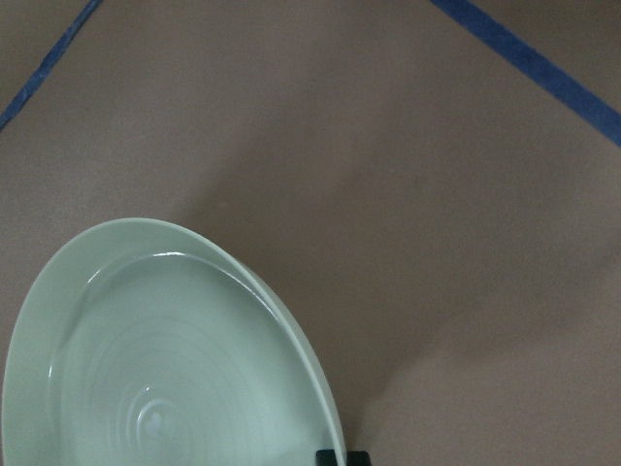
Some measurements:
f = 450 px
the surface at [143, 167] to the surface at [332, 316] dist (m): 0.124
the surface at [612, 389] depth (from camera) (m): 0.166
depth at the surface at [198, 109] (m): 0.224
